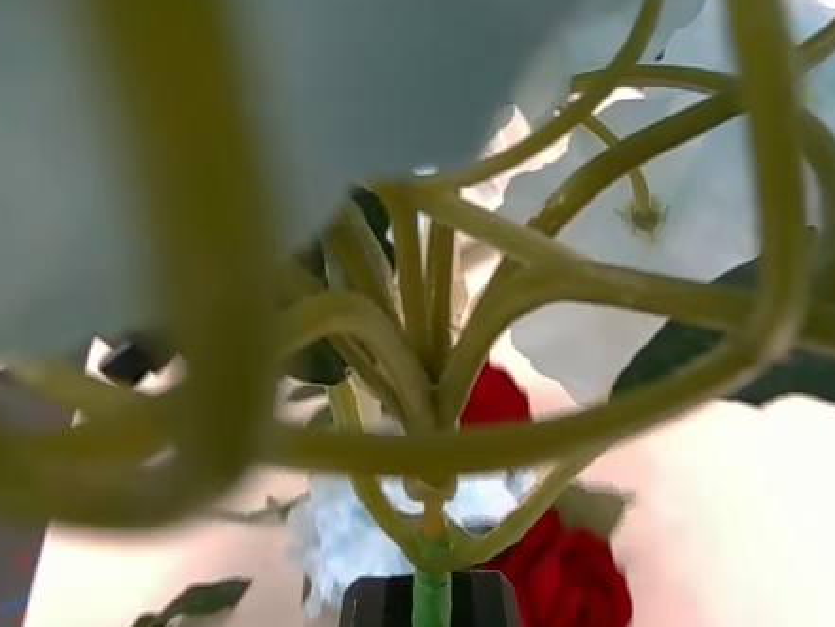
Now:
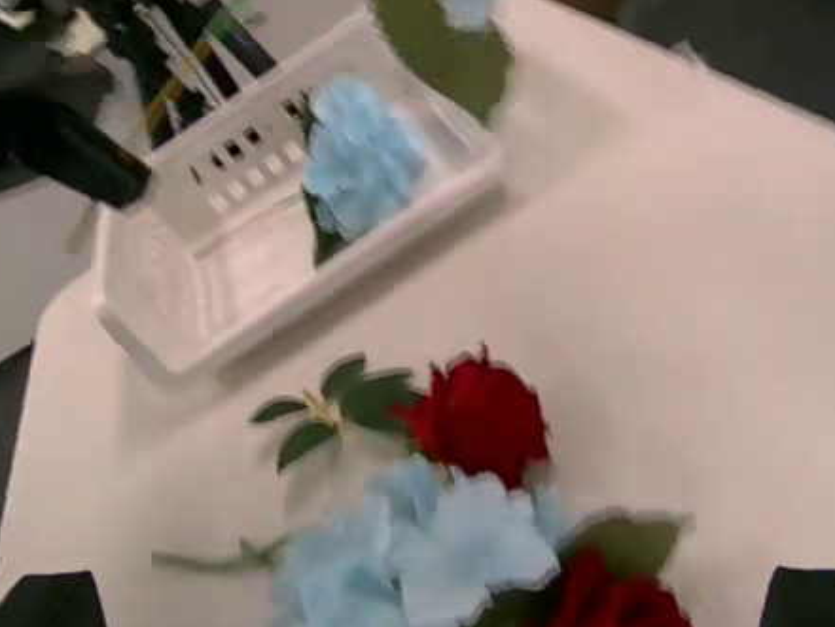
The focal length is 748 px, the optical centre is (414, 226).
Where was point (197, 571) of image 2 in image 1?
[229, 519]
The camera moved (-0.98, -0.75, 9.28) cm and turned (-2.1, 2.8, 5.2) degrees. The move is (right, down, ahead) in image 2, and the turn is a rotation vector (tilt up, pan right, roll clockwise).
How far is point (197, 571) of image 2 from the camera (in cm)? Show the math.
Match in image 1: (229, 519)
Lens distortion: small
Without the rotation = (229, 519) rotated by (2.1, -2.8, -5.2) degrees = (219, 508)
Parallax in y = 508 - 571 = -63 px
Pixels from centre = 508 - 226 = 282 px
Depth = (focal length * move down - pixels from centre * move ahead) / parallax = (748 * (-0.75) - 282 * 9.28) / (-63) = (-561 - 2616.96) / (-63) = -3177.96 / (-63) = 50.4 cm
